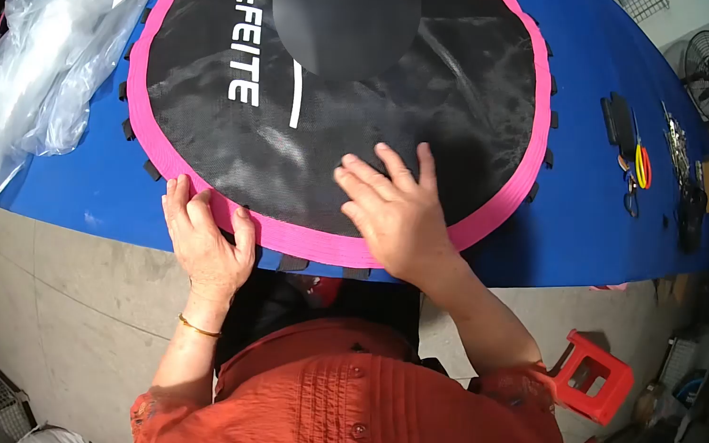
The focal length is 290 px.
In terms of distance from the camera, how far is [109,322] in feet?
3.105

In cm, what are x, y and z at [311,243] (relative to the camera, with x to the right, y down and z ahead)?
(-5.2, 2.7, 35.6)

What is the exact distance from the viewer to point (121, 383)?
993 mm

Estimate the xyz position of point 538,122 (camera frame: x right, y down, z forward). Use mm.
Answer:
(322, -165, 409)

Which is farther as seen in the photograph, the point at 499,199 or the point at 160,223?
the point at 499,199

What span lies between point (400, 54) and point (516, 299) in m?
1.308

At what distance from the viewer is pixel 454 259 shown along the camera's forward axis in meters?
0.304

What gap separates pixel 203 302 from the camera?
1.026 feet

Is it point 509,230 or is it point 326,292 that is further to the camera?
point 326,292

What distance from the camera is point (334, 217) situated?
36.0cm

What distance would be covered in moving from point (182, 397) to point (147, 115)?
0.390 metres

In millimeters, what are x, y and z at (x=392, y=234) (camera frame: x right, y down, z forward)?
(40, 14, 308)

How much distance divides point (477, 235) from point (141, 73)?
0.544 metres

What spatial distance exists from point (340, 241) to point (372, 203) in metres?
0.069

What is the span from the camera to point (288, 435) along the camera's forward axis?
0.177 m

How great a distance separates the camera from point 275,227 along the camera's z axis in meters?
0.353

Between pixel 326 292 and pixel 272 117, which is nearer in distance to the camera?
pixel 272 117

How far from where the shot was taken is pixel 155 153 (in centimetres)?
32.0

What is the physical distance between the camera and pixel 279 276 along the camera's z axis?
51.8 cm

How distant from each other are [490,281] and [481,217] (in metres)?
0.114

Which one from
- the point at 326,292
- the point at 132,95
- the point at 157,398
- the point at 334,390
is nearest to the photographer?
the point at 334,390

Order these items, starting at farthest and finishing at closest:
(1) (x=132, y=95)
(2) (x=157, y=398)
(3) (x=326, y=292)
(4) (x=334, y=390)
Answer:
(3) (x=326, y=292) → (1) (x=132, y=95) → (2) (x=157, y=398) → (4) (x=334, y=390)

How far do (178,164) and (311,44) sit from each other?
0.250 metres
